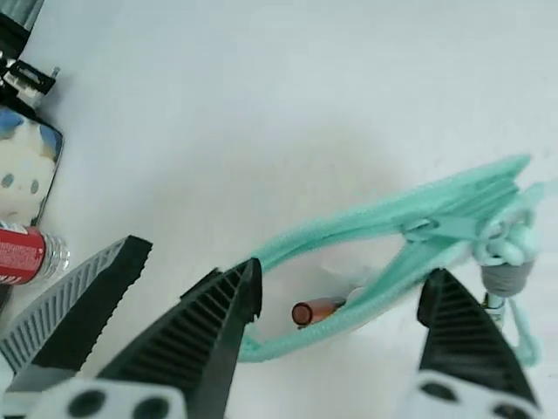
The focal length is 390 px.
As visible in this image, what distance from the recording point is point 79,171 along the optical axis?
45.3 centimetres

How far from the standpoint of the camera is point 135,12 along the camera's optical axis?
0.479 m

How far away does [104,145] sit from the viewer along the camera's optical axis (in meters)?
0.450

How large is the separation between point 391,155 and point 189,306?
0.903 feet

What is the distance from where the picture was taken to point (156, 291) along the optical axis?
0.385m

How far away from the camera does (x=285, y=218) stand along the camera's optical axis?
360mm

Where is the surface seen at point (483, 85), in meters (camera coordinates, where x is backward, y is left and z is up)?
(-0.331, -0.165, 0.105)

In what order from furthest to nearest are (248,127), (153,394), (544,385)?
(248,127) > (544,385) > (153,394)

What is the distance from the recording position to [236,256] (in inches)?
14.46

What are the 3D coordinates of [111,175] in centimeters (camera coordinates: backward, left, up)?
(-43.6, 19.5, 3.7)

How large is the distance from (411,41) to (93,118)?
1.179 ft

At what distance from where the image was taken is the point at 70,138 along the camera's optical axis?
0.469 meters

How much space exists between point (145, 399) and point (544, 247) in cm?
31.1

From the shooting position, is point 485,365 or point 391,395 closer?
point 485,365

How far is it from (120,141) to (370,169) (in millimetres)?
281

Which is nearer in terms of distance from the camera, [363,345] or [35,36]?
[363,345]

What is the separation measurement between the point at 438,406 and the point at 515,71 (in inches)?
13.26

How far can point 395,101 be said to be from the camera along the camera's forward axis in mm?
352

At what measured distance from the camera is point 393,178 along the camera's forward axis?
1.110ft

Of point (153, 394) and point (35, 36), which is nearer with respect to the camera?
point (153, 394)

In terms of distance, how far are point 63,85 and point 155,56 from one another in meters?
0.136

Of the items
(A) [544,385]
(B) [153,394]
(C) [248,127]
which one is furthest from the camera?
(C) [248,127]

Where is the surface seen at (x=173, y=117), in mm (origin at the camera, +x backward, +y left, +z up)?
(-426, 124, 100)
